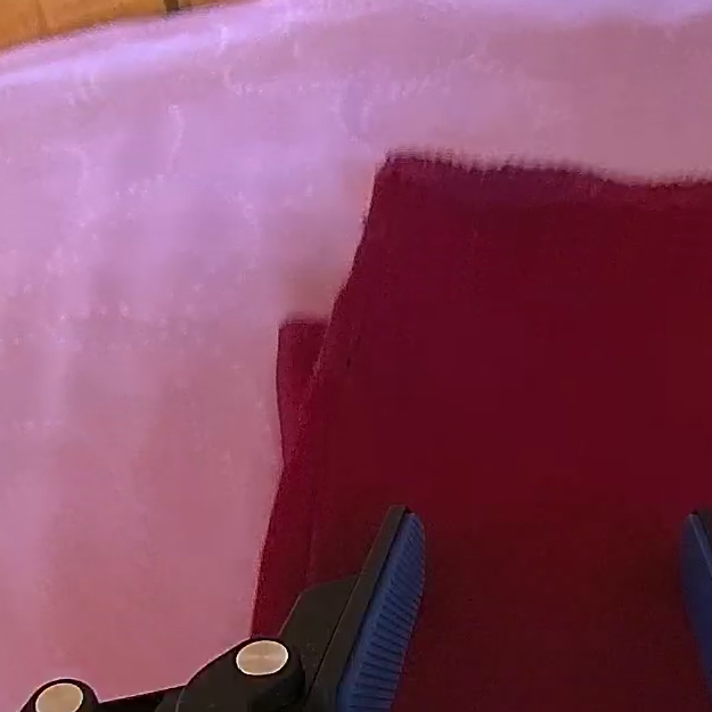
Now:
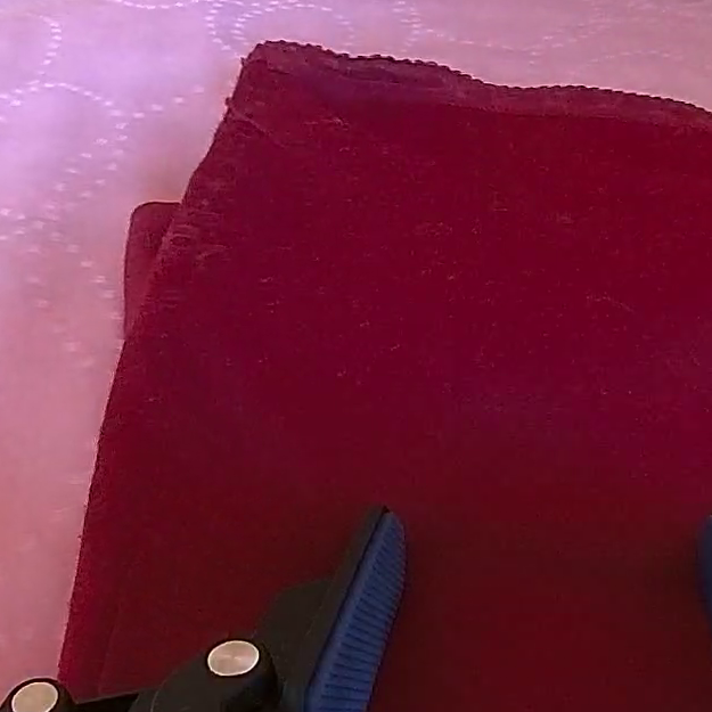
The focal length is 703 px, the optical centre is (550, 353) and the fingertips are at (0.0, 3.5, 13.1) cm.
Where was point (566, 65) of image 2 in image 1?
[692, 143]
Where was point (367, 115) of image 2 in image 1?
[501, 218]
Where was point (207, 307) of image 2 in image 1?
[345, 408]
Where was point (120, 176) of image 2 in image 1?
[259, 276]
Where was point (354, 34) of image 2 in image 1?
[481, 120]
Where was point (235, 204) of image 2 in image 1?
[374, 315]
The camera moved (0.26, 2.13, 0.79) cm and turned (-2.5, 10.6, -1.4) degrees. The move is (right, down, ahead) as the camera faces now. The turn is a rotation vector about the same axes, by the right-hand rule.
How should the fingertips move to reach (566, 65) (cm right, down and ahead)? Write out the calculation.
Same point in image 1: (692, 143)
Lens distortion: too large to triangulate
Depth by eye ≈ 29.7 cm
Right of the camera ≈ 0.7 cm
Down from the camera ≈ -13.0 cm
From the fingertips = (right, down, depth) - fingertips = (0.7, -13.0, 29.7) - (0.0, 3.5, 13.1) = (0.7, -16.5, 16.6) cm
Would closing now pinch that exact spot? no
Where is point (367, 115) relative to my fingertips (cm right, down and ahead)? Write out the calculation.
Same point in image 1: (501, 218)
Lens distortion: too large to triangulate
Depth by eye ≈ 20.0 cm
Right of the camera ≈ -5.6 cm
Down from the camera ≈ -7.2 cm
From the fingertips = (right, down, depth) - fingertips = (-5.6, -7.2, 20.0) - (0.0, 3.5, 13.1) = (-5.6, -10.7, 6.9) cm
Would closing now pinch that exact spot? no
